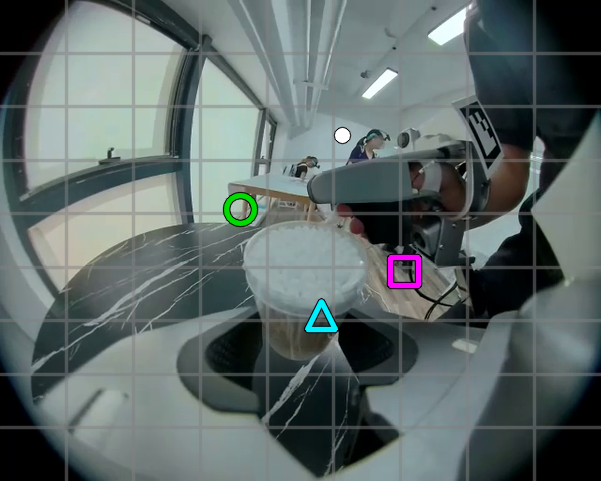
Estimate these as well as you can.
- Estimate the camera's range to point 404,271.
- 1.79 meters
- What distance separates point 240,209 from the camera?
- 2.15 meters
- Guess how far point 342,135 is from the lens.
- 3.30 meters
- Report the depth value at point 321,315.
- 0.05 meters
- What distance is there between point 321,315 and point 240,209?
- 2.35 meters
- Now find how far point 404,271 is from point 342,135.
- 3.63 meters
